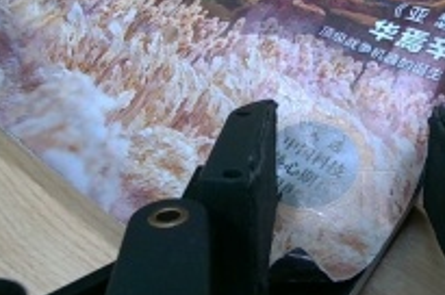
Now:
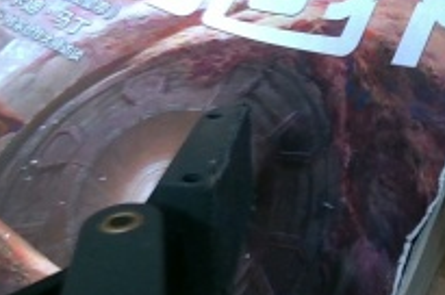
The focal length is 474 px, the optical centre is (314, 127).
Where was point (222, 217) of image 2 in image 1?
on the gripper
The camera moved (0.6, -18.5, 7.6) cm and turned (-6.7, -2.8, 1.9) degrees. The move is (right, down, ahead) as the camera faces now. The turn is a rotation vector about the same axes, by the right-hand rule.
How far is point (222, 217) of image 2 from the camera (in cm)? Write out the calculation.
In image 1: it moves with the camera, so can't triangulate
Depth ≈ 7.4 cm
